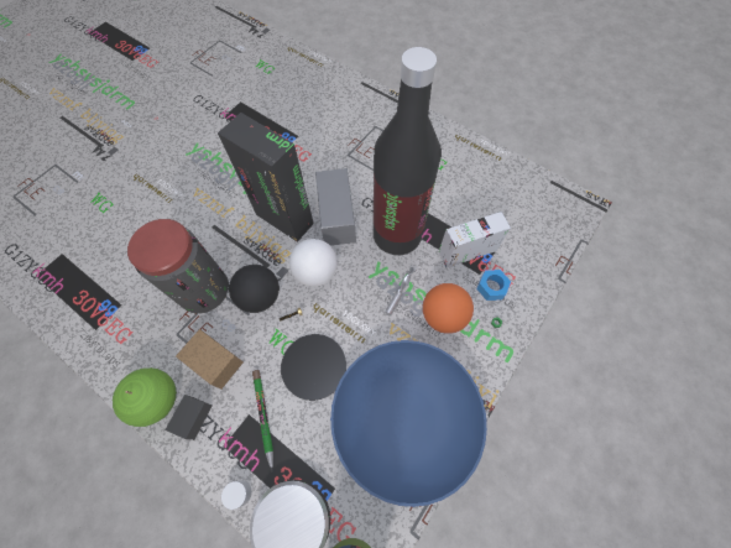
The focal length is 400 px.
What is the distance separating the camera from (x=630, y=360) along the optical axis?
1.454 m

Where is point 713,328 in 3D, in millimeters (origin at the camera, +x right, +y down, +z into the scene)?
(1302, 204, 1499)

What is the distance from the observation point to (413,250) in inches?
23.83

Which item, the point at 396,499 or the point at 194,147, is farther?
the point at 194,147

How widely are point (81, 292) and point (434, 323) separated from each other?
50.6 centimetres

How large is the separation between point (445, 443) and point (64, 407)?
1490 millimetres

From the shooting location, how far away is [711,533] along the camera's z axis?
123.7 centimetres

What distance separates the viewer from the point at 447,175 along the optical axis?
66.2cm

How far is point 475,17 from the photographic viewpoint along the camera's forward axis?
2244 mm

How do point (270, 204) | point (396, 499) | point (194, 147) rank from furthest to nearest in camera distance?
point (194, 147)
point (270, 204)
point (396, 499)

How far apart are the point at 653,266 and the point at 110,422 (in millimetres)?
2112

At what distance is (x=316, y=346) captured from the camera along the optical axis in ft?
1.781

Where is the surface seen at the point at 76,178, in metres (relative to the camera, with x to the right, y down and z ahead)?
(-0.480, -0.158, 0.667)

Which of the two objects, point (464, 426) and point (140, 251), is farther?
point (464, 426)

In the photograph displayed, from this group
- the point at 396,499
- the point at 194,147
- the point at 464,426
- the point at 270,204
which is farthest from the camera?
the point at 194,147

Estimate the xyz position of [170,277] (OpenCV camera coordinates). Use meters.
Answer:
(-0.221, 0.004, 0.456)

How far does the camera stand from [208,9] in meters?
0.845

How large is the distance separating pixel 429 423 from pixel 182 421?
0.984 feet

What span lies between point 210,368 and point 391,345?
8.83 inches

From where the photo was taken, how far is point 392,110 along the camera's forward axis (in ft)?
2.368

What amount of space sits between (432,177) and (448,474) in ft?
1.113

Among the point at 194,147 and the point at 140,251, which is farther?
the point at 194,147

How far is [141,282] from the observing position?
58.8 centimetres
